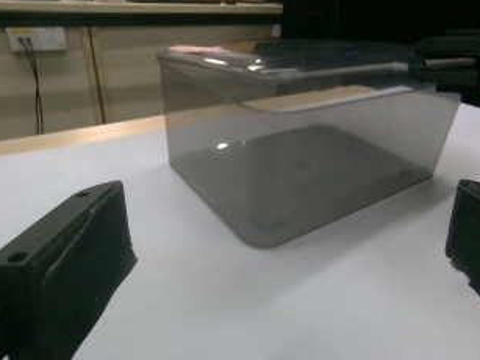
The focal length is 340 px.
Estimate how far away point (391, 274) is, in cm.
22.0
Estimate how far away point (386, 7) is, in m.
1.360
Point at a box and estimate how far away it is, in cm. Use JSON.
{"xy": [308, 129], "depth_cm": 20.1}
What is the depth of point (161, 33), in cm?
144.6
